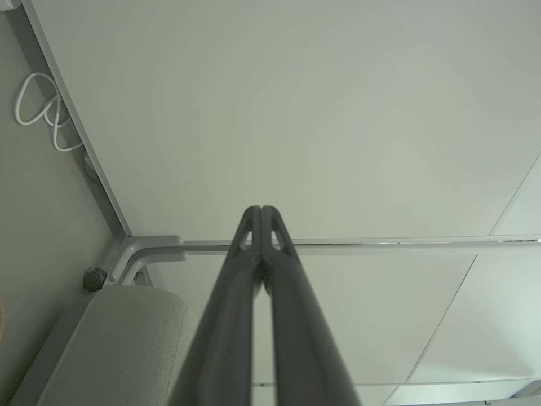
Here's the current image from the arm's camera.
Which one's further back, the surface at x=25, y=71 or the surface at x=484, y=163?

The surface at x=484, y=163

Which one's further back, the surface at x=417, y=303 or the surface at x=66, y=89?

The surface at x=417, y=303

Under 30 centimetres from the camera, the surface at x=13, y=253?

No

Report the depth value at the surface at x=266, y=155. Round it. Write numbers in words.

Sixty-nine centimetres

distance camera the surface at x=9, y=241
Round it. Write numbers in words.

Fifty-three centimetres

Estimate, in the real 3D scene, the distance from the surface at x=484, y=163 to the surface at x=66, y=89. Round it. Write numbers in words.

One hundred four centimetres

